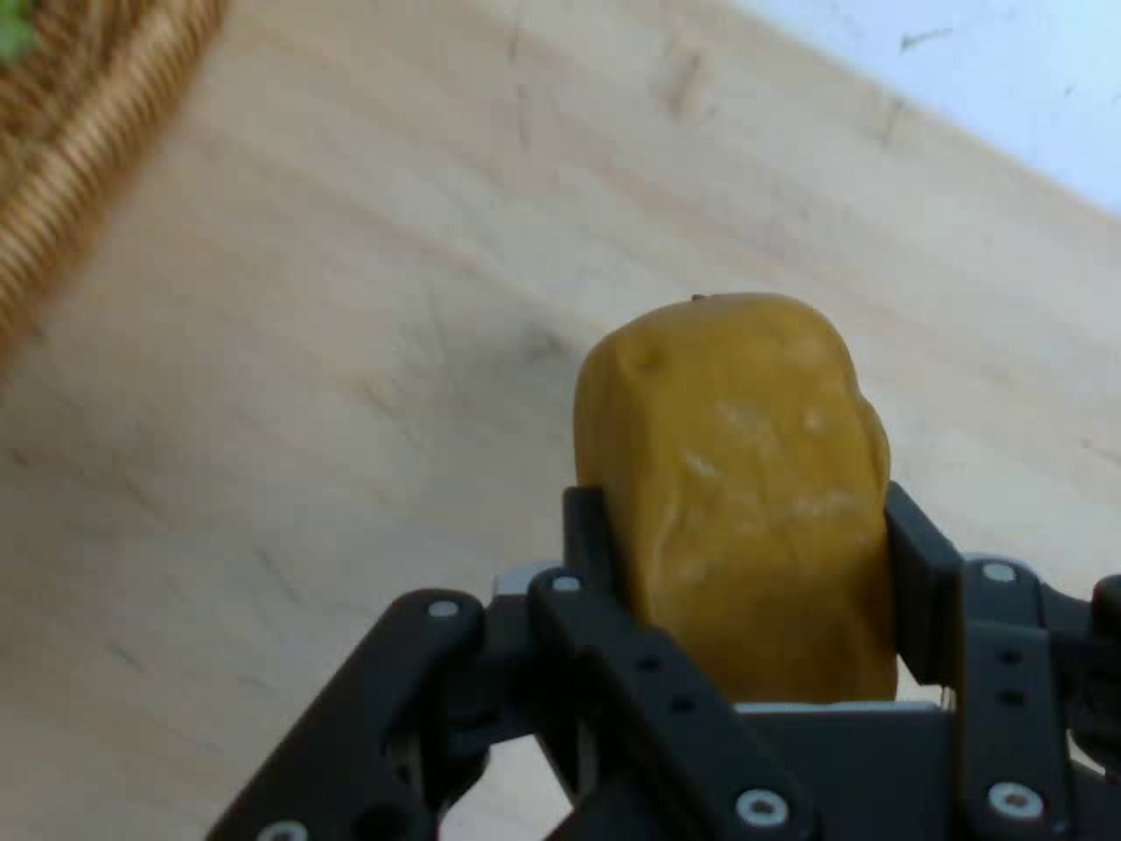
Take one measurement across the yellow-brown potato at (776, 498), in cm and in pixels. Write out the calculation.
Real span ≈ 4.5 cm
Endpoints: (607, 504), (883, 495)
Span in the image = √((883 - 607)² + (504 - 495)²) = 276 px
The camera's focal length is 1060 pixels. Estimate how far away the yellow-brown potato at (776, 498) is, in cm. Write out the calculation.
Depth = focal length · real span / span in the image = 1060 · 4.5 / 276 = 17.3 cm
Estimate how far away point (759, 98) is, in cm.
32.7
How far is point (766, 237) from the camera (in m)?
0.315
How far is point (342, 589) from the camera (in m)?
0.264
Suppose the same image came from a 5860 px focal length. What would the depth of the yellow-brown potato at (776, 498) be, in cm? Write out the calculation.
Depth = focal length · real span / span in the image = 5860 · 4.5 / 276 = 95.5 cm
